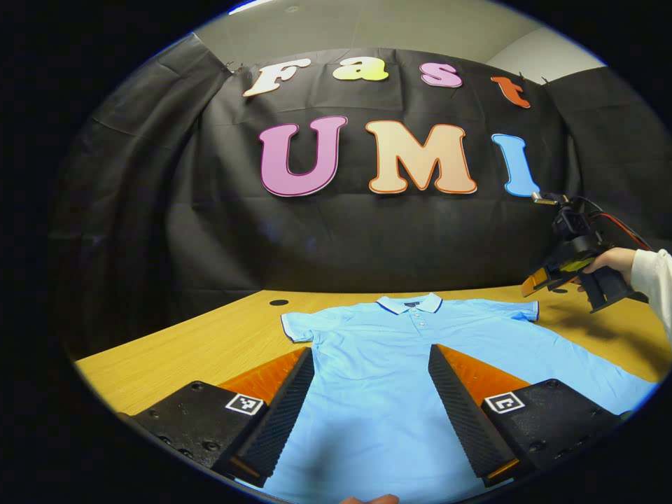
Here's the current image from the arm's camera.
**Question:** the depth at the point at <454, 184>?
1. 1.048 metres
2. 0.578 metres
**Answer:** 2

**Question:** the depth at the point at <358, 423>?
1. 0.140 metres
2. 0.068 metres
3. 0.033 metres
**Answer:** 1

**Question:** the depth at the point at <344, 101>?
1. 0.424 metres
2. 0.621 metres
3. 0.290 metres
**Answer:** 2

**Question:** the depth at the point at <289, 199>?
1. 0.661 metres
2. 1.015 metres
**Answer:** 1

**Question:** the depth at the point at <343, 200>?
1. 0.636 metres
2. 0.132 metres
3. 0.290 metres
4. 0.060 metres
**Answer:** 1

